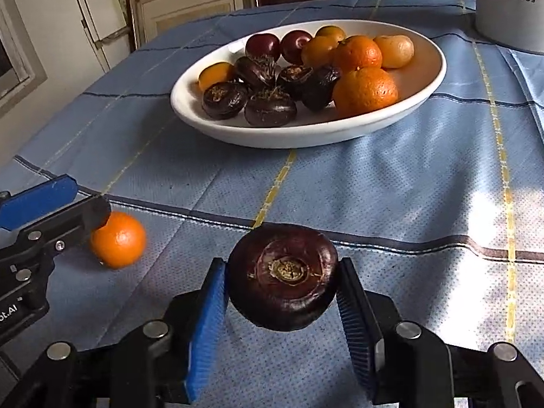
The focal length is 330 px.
Which direction, left or right, would the dark round fruit at (x=279, y=267) need to go to end up on the other side of the orange at (x=117, y=243) as seen by the camera? Answer: Left.
If the dark round fruit at (x=279, y=267) were moved to exactly where the orange at (x=117, y=243) is, would it look bigger in the photo? Answer: No.
To keep the dark round fruit at (x=279, y=267) from colliding with the orange at (x=117, y=243), which sideways direction in the image should it not be moved, left or right? Answer: Left.
